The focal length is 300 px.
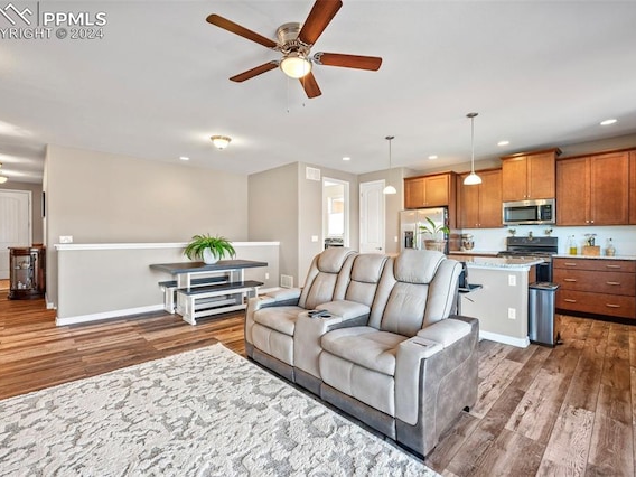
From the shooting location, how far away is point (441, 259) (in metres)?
2.38

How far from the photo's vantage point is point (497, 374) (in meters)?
2.65

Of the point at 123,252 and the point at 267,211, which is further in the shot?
the point at 267,211

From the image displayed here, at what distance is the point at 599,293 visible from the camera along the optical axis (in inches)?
165

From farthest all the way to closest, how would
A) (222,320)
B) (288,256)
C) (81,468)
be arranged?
1. (288,256)
2. (222,320)
3. (81,468)

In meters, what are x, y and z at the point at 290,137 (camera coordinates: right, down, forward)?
(-0.40, -1.49, 4.43)

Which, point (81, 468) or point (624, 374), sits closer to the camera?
point (81, 468)

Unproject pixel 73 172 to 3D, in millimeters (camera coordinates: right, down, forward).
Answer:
(-3986, -1068, 5005)

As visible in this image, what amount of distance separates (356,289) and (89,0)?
109 inches

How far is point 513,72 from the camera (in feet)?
8.49

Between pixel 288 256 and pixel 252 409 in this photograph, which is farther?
pixel 288 256

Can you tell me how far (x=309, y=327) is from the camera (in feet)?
7.61

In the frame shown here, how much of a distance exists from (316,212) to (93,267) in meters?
3.81

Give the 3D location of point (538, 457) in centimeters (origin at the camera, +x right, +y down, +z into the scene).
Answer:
(124, 123, 166)

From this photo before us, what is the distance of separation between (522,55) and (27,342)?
5783 millimetres

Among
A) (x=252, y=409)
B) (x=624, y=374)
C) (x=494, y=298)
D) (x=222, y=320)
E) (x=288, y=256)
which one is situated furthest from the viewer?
(x=288, y=256)

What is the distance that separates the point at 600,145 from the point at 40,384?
7358 millimetres

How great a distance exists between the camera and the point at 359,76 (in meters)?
2.69

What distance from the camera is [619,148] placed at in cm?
421

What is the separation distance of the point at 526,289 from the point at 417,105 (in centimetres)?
236

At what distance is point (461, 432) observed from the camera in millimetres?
1890

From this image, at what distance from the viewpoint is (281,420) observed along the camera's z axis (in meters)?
2.00

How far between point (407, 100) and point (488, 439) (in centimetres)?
302
